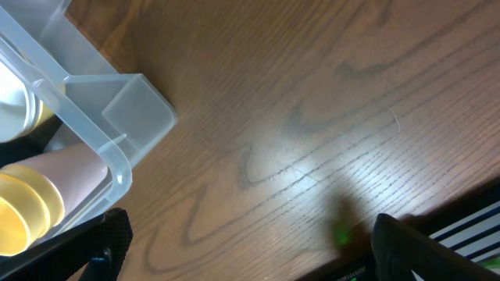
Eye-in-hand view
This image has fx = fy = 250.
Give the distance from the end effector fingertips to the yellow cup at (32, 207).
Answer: 22.1cm
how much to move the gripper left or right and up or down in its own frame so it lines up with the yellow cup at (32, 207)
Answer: Left: 18.5cm, down: 7.1cm
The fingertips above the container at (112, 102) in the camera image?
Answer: No
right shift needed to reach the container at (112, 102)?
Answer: No
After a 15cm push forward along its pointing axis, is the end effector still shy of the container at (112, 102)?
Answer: Yes
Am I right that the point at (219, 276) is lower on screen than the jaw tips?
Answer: Yes
